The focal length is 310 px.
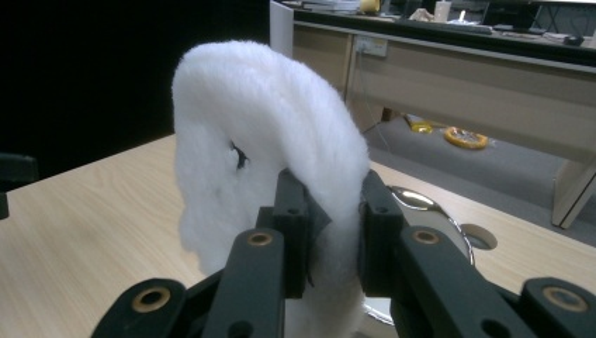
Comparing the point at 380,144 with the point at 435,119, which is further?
the point at 380,144

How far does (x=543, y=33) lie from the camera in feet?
4.573

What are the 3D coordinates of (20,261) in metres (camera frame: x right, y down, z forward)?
(-0.304, 0.101, 0.334)

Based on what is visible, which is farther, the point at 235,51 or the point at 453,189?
the point at 453,189

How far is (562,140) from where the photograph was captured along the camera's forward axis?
127.7 centimetres

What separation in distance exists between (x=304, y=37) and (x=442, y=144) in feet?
3.805

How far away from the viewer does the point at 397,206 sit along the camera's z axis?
8.0 centimetres

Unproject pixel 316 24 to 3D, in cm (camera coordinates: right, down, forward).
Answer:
(9.6, -71.2, 150.6)

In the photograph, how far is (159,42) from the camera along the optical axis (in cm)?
97.2

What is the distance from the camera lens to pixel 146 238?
1.222 feet

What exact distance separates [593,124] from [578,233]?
50.4 cm

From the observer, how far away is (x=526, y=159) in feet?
6.415

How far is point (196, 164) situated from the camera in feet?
0.486

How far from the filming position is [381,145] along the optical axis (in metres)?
2.004

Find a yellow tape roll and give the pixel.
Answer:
[465,138]

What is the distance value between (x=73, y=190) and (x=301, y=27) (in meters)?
1.628

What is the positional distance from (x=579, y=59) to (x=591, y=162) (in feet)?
2.015
